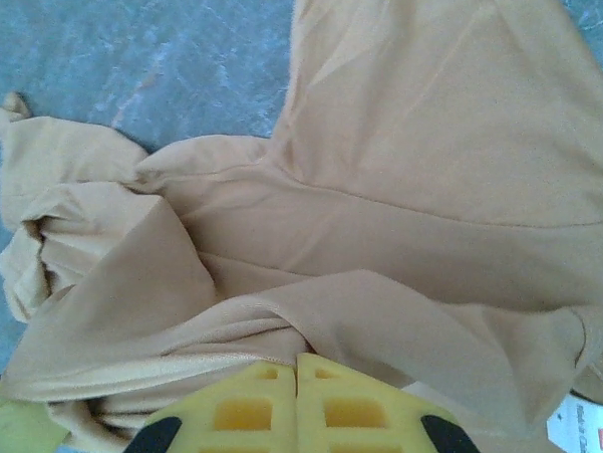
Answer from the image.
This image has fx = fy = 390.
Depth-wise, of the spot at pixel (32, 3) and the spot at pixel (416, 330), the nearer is the spot at pixel (416, 330).
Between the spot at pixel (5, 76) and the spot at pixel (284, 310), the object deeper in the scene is the spot at pixel (5, 76).
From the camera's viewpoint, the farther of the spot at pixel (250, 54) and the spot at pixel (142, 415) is the spot at pixel (250, 54).
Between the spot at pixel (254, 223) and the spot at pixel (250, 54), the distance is one hundred two millimetres.
